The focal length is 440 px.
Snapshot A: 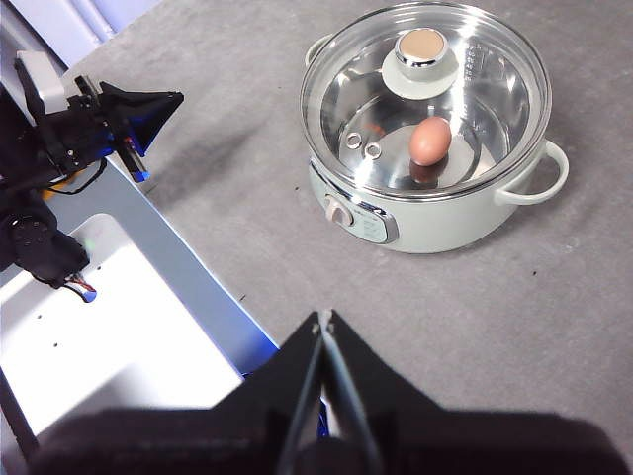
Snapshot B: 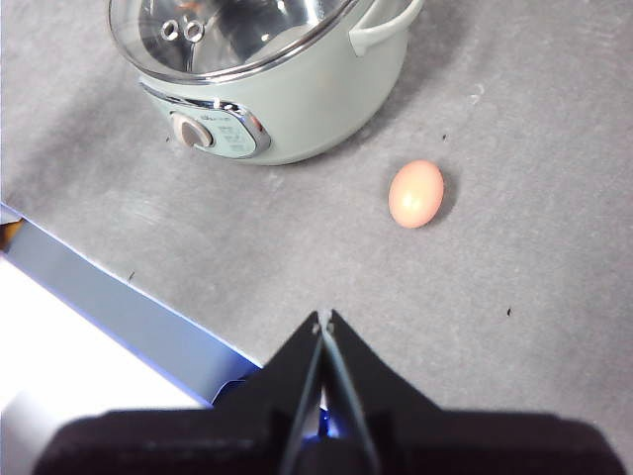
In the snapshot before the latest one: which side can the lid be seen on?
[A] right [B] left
A
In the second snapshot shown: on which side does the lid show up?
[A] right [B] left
B
